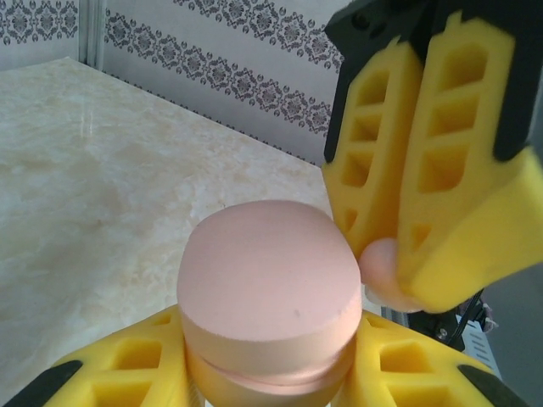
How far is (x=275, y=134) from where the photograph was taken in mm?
762

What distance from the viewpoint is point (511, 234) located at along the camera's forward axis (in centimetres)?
6.8

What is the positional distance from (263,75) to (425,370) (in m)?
0.71

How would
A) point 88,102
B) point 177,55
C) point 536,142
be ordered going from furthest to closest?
point 177,55, point 88,102, point 536,142

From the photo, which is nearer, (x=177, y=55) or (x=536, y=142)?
(x=536, y=142)

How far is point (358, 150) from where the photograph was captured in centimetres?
9.5

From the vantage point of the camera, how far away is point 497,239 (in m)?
0.07

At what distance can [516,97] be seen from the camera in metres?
0.06

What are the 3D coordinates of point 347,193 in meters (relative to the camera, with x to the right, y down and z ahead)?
(0.023, -0.004, 0.095)

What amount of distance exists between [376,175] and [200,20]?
2.340 ft

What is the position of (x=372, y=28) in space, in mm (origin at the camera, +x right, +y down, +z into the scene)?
(36, -61, 113)

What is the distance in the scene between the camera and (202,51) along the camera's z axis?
2.319ft

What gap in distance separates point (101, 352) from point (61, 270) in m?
0.31

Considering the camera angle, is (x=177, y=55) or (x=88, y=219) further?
(x=177, y=55)

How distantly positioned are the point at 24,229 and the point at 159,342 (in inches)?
14.05

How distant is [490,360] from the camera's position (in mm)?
423

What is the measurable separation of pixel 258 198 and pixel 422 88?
454 mm

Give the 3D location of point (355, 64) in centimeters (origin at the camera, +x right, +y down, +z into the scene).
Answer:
(2.8, -4.5, 10.5)

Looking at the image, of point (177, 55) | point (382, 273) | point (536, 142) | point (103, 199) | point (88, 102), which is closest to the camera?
point (536, 142)

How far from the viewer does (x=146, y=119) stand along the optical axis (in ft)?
2.00

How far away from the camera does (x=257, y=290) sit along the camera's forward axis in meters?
0.07

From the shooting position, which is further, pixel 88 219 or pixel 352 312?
pixel 88 219

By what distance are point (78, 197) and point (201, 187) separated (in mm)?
166
